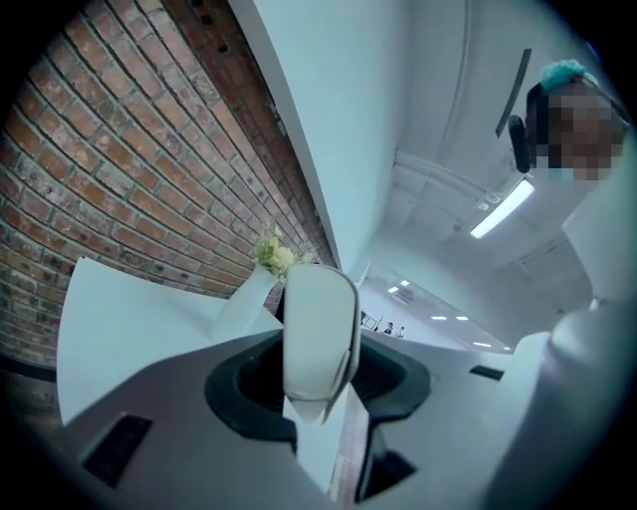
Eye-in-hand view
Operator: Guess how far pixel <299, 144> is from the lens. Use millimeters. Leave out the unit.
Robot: 539
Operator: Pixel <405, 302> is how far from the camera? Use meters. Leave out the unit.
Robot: 5.659
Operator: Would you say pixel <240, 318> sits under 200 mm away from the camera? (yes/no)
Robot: No.
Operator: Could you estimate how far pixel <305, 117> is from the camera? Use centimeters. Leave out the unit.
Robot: 42.3
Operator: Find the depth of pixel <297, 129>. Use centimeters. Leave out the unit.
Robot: 46.8
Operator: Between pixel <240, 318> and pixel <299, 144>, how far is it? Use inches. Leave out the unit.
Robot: 26.0
